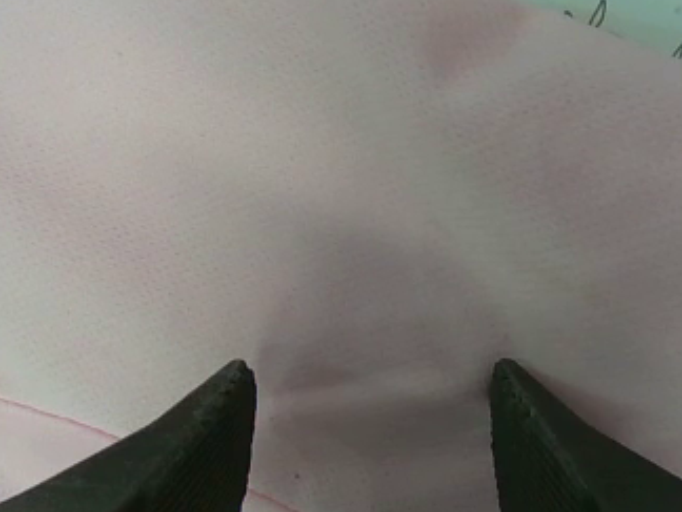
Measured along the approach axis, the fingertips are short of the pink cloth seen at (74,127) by 45mm.
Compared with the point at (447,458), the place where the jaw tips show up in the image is higher.
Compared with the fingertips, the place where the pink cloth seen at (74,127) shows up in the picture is higher.
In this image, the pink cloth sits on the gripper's left.
